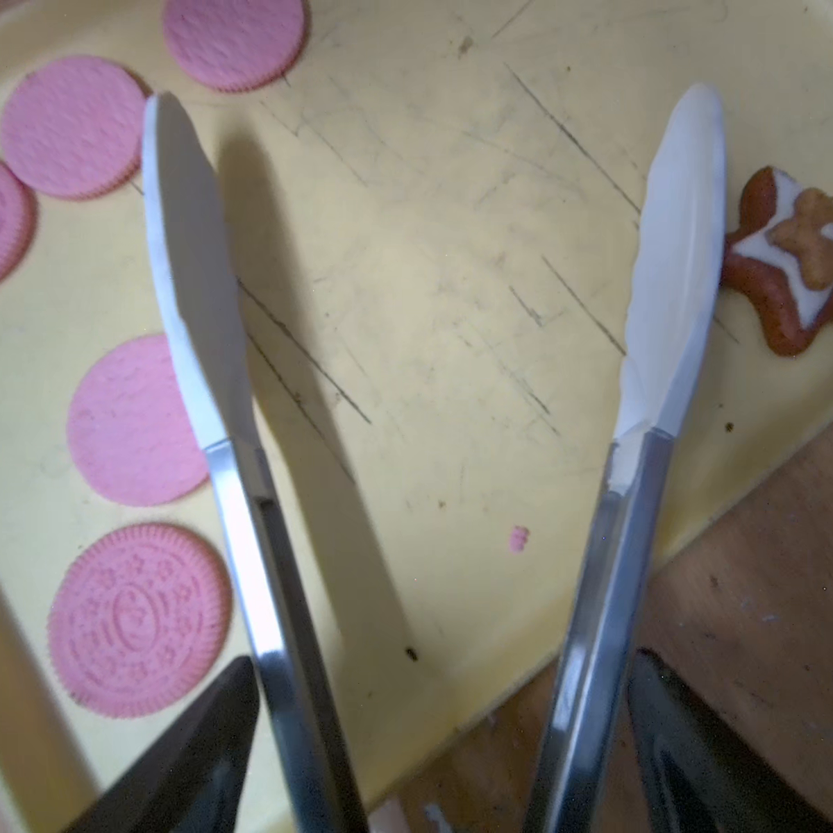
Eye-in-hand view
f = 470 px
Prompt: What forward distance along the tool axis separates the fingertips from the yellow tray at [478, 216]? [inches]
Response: 3.3

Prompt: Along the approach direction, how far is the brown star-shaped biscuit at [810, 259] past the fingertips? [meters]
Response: 0.062

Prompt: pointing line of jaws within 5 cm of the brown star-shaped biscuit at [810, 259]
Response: No.

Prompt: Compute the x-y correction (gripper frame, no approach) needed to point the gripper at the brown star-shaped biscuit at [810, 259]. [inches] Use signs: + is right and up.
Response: (3.8, 2.6)

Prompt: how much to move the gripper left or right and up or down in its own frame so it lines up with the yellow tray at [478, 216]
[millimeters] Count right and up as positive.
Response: (12, 75)

